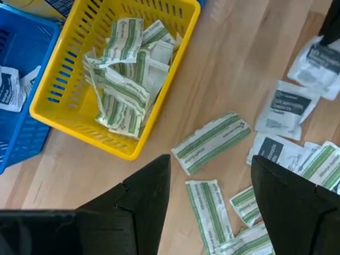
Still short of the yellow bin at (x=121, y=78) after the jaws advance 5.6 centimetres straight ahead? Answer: Yes.
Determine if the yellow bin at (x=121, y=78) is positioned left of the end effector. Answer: Yes.
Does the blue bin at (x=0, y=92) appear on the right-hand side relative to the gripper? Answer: No.
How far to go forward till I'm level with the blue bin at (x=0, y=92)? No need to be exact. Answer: 17 centimetres.
